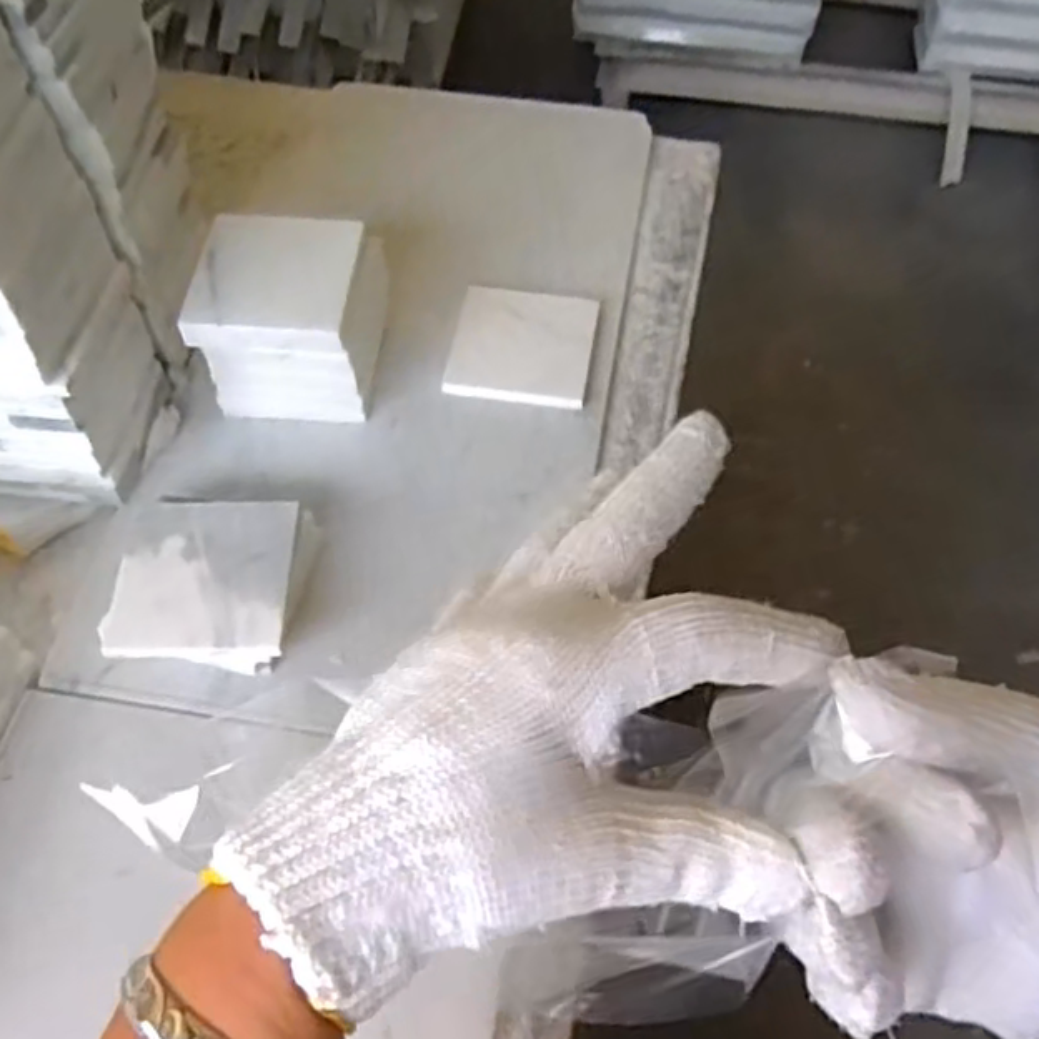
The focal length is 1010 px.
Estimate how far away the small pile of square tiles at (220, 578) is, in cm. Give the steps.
Endpoints: (113, 587), (304, 587)
True size ≈ 11.4 cm
Apparent size = 304 - 113 = 191 px
Distance = focal length · true size / apparent size = 1010 · 11.4 / 191 = 60.3 cm
